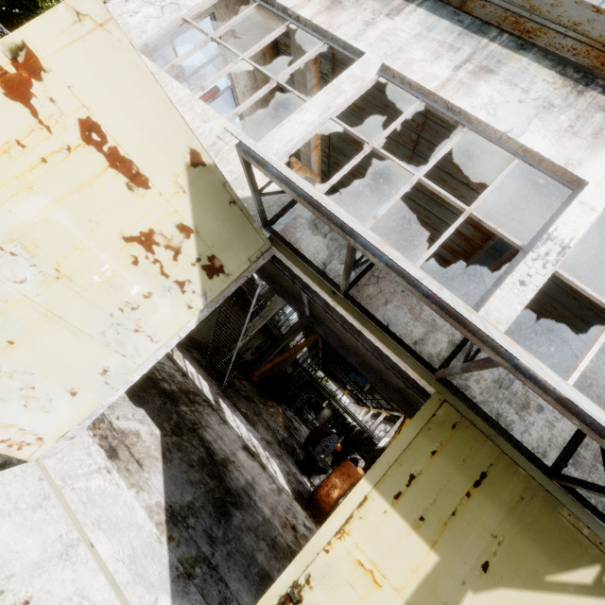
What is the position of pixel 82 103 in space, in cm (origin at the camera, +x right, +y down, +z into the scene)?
(-193, -175, 266)

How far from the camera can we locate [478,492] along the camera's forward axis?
3.18 meters

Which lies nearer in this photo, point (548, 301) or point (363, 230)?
point (363, 230)

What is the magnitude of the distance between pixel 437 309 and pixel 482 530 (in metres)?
2.51

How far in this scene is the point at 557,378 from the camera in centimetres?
287

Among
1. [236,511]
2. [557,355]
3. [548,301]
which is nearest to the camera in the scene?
[236,511]

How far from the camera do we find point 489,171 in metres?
7.48

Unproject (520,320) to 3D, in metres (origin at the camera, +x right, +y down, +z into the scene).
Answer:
(7.63, 0.65, 10.59)

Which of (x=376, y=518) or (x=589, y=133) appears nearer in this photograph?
(x=376, y=518)

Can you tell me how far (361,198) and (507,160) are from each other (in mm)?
5797

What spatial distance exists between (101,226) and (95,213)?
13 cm

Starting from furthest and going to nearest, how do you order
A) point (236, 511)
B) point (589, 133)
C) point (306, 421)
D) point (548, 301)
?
point (306, 421) > point (548, 301) > point (236, 511) > point (589, 133)

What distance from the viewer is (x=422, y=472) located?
3271 millimetres

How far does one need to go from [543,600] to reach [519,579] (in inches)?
9.6

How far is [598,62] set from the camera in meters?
4.83

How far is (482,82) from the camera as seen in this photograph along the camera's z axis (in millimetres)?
4930

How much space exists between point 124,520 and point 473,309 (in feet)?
17.1

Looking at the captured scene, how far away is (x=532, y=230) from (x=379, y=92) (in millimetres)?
5390

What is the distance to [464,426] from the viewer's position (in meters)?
3.38

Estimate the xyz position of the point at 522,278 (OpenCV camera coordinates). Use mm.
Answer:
(2820, -309, 3881)

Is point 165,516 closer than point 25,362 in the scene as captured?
No

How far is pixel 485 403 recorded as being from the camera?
3455 millimetres

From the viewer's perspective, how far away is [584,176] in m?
4.28
